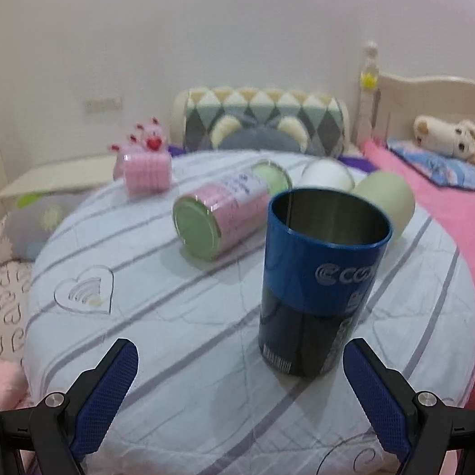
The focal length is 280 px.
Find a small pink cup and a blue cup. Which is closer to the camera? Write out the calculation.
Small pink cup: pixel (148, 172), depth ≈ 35.9 cm
Blue cup: pixel (308, 321), depth ≈ 13.8 cm
Comparison: 13.8 < 35.9
Answer: blue cup
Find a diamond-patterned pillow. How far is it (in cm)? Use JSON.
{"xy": [318, 112], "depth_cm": 98.8}
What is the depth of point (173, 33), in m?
0.912
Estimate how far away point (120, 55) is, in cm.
97.3
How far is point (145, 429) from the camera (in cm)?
14.4
